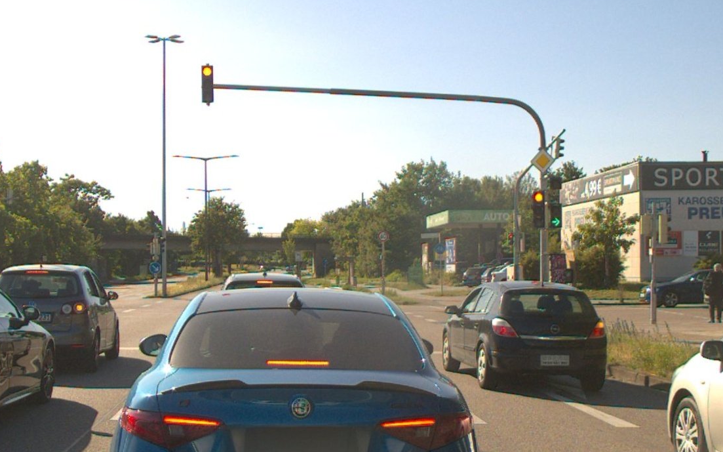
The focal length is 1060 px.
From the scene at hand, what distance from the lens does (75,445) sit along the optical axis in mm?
9088

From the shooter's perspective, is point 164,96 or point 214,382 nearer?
point 214,382

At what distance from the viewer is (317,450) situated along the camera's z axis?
450 cm

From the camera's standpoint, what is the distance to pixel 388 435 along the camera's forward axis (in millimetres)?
4624

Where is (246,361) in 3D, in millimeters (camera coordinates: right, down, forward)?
(-506, 566, 4592)

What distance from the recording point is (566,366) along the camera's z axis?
14.2 metres

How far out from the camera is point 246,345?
461cm

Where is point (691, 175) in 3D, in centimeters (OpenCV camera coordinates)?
(1717, -248, 5664)

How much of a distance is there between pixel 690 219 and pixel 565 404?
4639 centimetres

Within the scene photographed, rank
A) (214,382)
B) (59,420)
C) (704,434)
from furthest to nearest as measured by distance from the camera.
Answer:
1. (59,420)
2. (704,434)
3. (214,382)

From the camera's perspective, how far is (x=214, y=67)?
2417 centimetres

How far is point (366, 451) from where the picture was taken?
4.56 metres

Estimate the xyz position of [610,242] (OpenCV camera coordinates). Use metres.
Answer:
(12.43, 0.79, 53.86)

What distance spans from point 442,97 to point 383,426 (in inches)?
826

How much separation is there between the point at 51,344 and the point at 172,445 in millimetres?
8253

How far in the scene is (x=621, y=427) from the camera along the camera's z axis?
438 inches

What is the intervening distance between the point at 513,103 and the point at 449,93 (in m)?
1.52

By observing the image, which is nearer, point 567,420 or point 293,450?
point 293,450

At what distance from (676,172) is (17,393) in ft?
165

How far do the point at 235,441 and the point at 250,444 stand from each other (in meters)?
0.27

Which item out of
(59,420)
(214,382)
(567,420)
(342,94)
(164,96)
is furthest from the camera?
(164,96)

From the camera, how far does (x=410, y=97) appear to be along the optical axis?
25.0 metres
